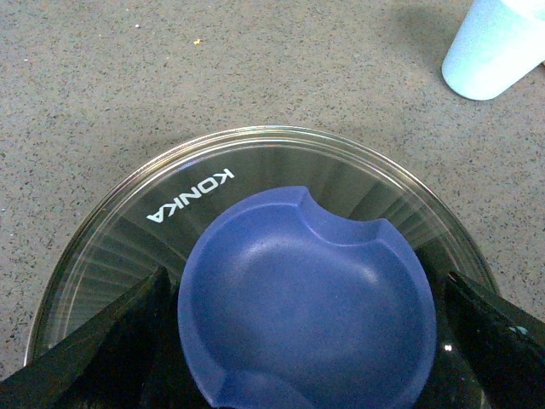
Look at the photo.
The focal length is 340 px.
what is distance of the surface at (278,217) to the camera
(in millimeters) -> 88 millimeters
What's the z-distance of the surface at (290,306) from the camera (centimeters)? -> 8.6 centimeters
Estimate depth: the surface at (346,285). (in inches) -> 3.4 inches
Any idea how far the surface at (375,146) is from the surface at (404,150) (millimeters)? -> 24 millimeters
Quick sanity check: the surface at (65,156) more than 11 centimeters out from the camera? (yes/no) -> yes
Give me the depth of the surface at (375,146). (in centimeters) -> 26.8 centimeters
